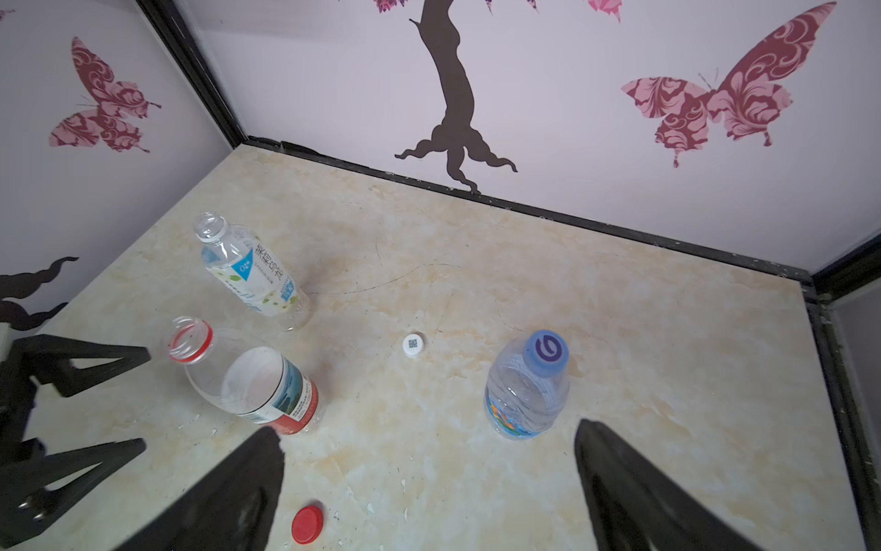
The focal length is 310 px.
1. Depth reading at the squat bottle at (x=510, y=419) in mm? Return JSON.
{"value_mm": 314}
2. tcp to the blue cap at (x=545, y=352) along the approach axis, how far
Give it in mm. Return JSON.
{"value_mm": 118}
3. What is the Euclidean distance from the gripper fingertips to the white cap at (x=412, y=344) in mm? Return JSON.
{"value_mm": 348}
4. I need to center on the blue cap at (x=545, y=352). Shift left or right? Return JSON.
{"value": "right"}
